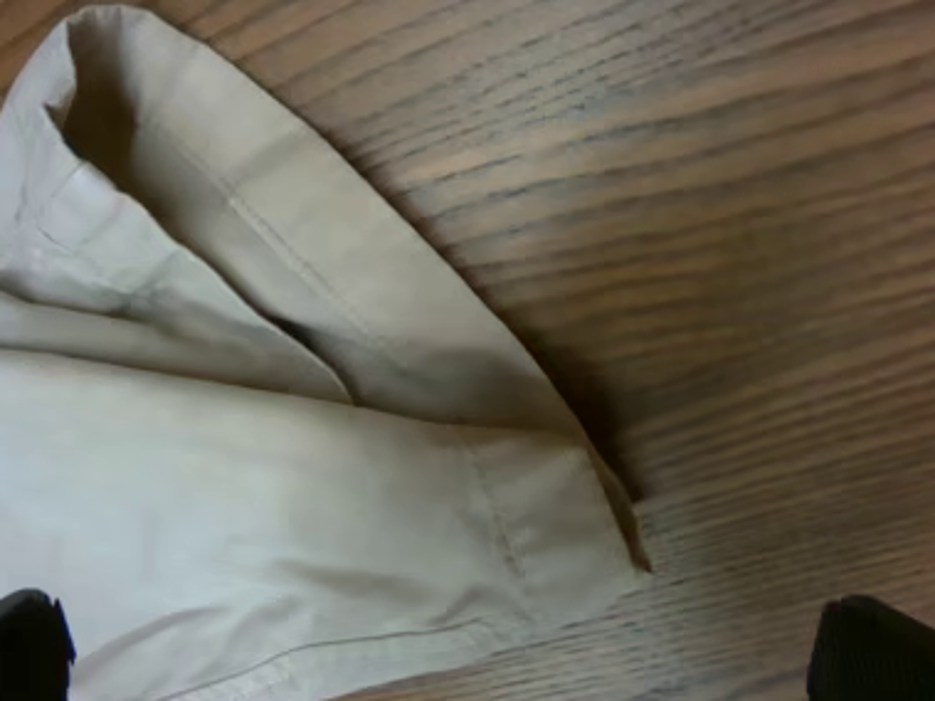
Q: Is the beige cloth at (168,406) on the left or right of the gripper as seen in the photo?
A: Left.
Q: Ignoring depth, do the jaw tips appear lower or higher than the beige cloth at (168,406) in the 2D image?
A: In the 2D image, the jaw tips appear lower than the beige cloth at (168,406).
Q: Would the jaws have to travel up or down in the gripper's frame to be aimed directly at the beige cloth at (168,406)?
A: It's down.
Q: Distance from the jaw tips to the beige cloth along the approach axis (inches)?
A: Around 4.7 inches to go.
